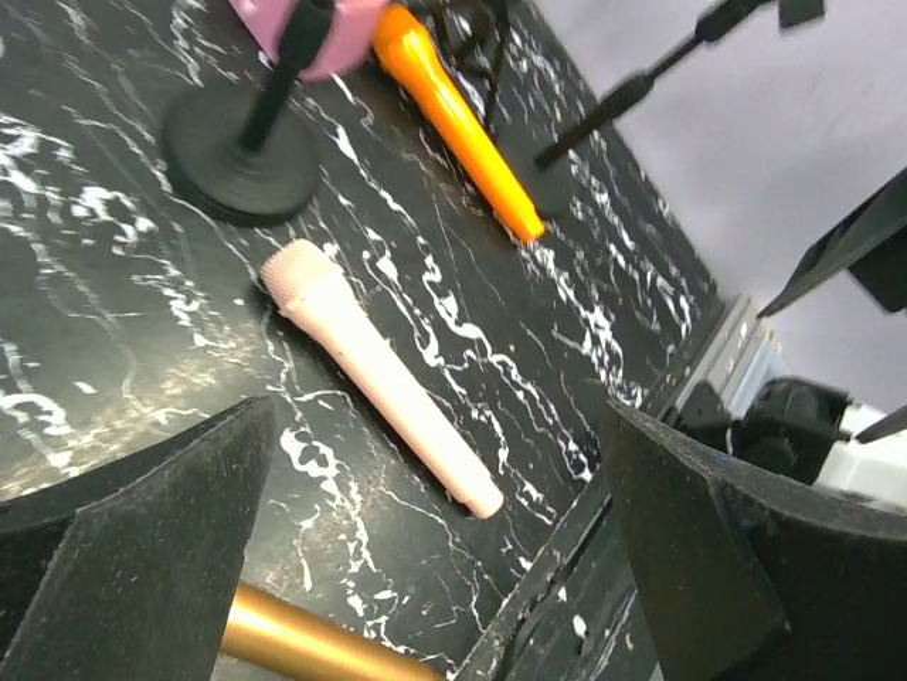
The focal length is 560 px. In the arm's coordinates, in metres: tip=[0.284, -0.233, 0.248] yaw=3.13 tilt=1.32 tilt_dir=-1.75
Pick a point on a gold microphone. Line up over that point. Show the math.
Gold microphone: pixel (272, 634)
Where the gripper would land: (224, 500)
Offset right in the picture ≈ 0.027 m
Offset up in the picture ≈ -0.071 m
Picture right, in the arm's axes = (cos(yaw), sin(yaw)) = (cos(3.13), sin(3.13)) = (-1.000, 0.012)
Picture up, in the arm's axes = (-sin(yaw), cos(yaw)) = (-0.012, -1.000)
Move = offset right × picture right + offset up × picture up = 0.027 × (-1.000, 0.012) + (-0.071) × (-0.012, -1.000) = (-0.026, 0.071) m
Goal = tip + move = (0.284, -0.233) + (-0.026, 0.071) = (0.258, -0.162) m
Distance to move = √((-0.026)² + 0.071²) = 0.076 m
Already lined up (within 0.02 m)? 0.076 ≥ 0.02, so no
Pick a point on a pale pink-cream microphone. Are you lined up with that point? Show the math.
Pale pink-cream microphone: pixel (313, 294)
Where the gripper would land: (224, 500)
Offset right in the picture ≈ 0.026 m
Offset up in the picture ≈ 0.123 m
Picture right, in the arm's axes = (cos(yaw), sin(yaw)) = (cos(3.13), sin(3.13)) = (-1.000, 0.012)
Picture up, in the arm's axes = (-sin(yaw), cos(yaw)) = (-0.012, -1.000)
Move = offset right × picture right + offset up × picture up = 0.026 × (-1.000, 0.012) + 0.123 × (-0.012, -1.000) = (-0.027, -0.123) m
Goal = tip + move = (0.284, -0.233) + (-0.027, -0.123) = (0.257, -0.356) m
Distance to move = √((-0.027)² + (-0.123)²) = 0.126 m
Lined up (within 0.02 m)? 0.126 ≥ 0.02, so no
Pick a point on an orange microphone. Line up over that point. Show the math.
Orange microphone: pixel (404, 48)
Where the gripper would land: (224, 500)
Offset right in the picture ≈ 0.078 m
Offset up in the picture ≈ 0.371 m
Picture right, in the arm's axes = (cos(yaw), sin(yaw)) = (cos(3.13), sin(3.13)) = (-1.000, 0.012)
Picture up, in the arm's axes = (-sin(yaw), cos(yaw)) = (-0.012, -1.000)
Move = offset right × picture right + offset up × picture up = 0.078 × (-1.000, 0.012) + 0.371 × (-0.012, -1.000) = (-0.082, -0.370) m
Goal = tip + move = (0.284, -0.233) + (-0.082, -0.370) = (0.202, -0.603) m
Distance to move = √((-0.082)² + (-0.370)²) = 0.379 m
Already lined up (within 0.02 m)? 0.379 ≥ 0.02, so no
